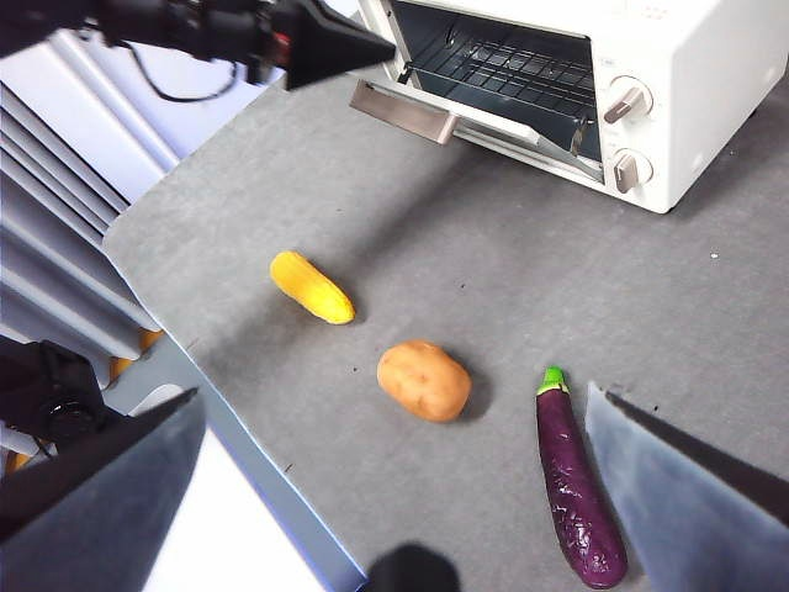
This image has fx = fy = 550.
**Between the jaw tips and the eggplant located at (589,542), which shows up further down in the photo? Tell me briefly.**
In the photo, the eggplant located at (589,542) appears further down.

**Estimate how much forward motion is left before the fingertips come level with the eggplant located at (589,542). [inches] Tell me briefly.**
7.0 in in the pointing direction.

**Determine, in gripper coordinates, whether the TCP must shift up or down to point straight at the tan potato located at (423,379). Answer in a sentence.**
It's down in the gripper's frame.

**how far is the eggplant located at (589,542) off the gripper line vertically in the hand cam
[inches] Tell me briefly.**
Should be 8.8 in down.

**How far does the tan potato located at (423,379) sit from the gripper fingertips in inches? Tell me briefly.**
About 13.3 in.

